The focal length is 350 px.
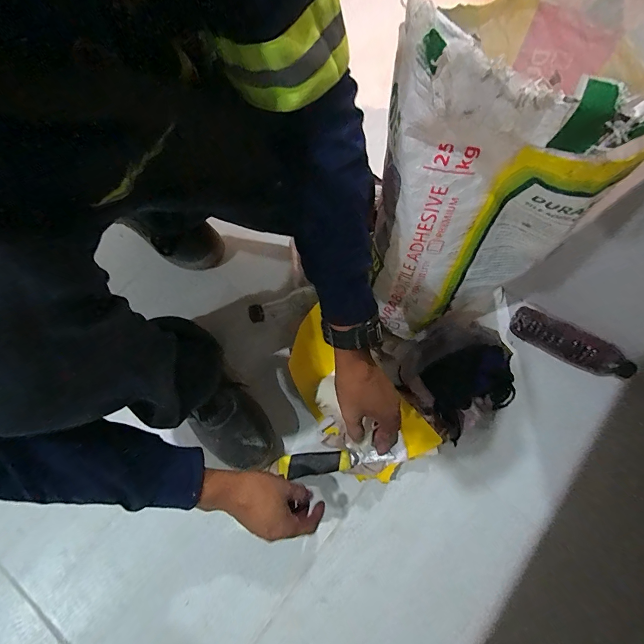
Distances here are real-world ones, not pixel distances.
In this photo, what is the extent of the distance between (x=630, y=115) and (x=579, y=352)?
1.585 ft

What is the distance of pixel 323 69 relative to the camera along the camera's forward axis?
253mm

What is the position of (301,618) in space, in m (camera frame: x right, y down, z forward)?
(-0.033, 0.472, 0.558)

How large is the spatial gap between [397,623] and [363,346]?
1.559 ft

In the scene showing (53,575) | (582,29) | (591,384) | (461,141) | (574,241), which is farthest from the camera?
(591,384)

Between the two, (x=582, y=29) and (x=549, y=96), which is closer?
(x=549, y=96)

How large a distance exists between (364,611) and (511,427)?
392mm

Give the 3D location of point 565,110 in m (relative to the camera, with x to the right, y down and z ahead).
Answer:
(0.189, -0.164, 0.273)

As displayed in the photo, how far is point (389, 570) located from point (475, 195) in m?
0.581

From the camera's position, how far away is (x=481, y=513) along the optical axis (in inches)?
23.39

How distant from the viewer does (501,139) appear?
1.018 feet

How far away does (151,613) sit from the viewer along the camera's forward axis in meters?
0.556

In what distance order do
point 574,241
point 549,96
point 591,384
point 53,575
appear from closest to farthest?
point 549,96
point 574,241
point 53,575
point 591,384

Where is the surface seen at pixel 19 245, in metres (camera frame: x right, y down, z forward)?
(-0.226, -0.057, 0.262)

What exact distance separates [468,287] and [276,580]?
567 millimetres

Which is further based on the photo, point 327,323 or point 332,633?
point 332,633

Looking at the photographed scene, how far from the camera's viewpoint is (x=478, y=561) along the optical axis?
575 millimetres

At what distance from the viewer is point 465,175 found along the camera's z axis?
376mm

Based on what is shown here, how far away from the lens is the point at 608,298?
60.5 centimetres

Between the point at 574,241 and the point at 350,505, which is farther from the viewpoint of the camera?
the point at 350,505

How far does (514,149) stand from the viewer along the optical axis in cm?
31.5

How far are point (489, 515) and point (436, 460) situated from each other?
0.398ft

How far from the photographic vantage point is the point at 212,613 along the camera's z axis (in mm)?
557
